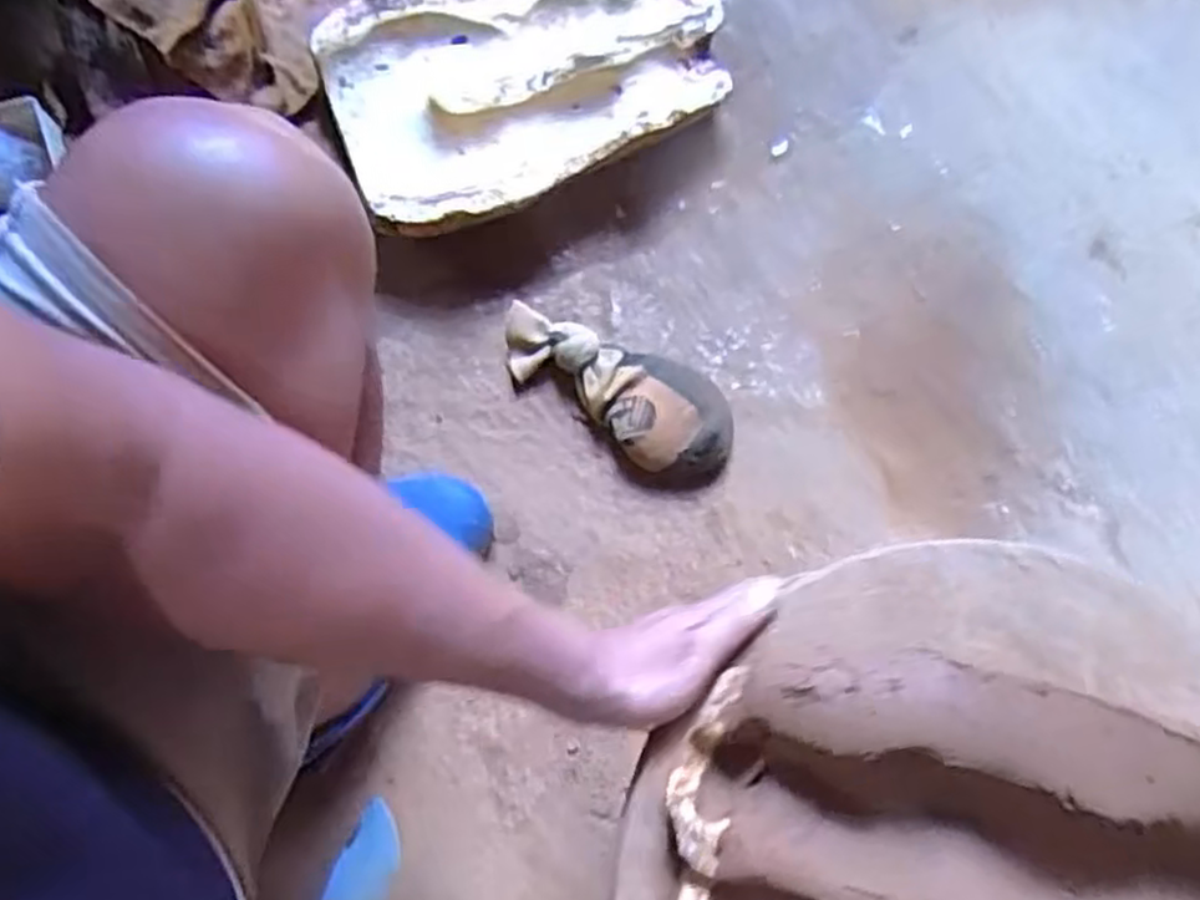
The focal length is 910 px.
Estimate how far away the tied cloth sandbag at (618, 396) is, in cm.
79.7
